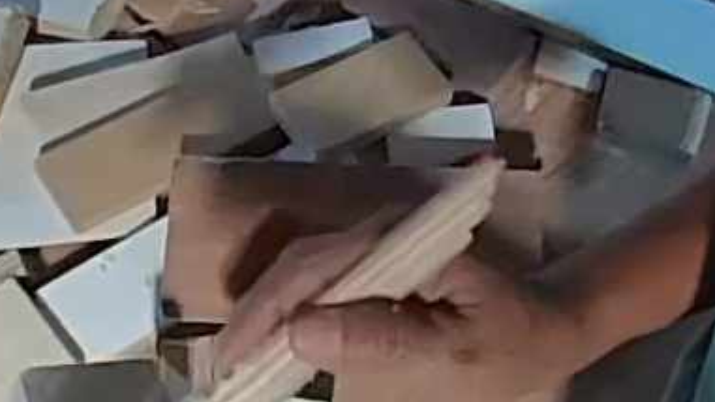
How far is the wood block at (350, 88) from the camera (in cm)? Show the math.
Opposite edges: (284, 133), (435, 63)
True size ≈ 10.0 cm
Apparent size = √((435 - 284)² + (133 - 63)²) = 166 px
Focal length ≈ 1060 px
Distance from the camera = focal length × true size / apparent size = 1060 × 10.0 / 166 = 63.9 cm
